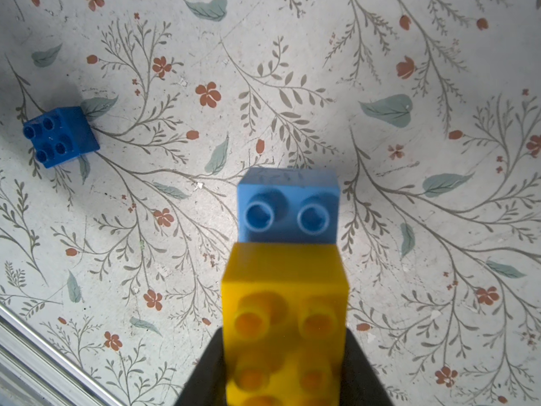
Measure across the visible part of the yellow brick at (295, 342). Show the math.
Actual size ≈ 3.2 cm
Edge pixels: (224, 342), (344, 342)
Size in the image = 344 - 224 = 120 px
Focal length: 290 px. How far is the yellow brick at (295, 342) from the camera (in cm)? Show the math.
Distance from the camera = focal length · actual size / size in the image = 290 · 3.2 / 120 = 7.7 cm
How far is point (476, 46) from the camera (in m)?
0.17
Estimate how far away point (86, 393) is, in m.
0.28
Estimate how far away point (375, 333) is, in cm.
23.2
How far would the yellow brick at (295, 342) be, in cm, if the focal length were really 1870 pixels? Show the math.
Distance from the camera = focal length · actual size / size in the image = 1870 · 3.2 / 120 = 49.9 cm
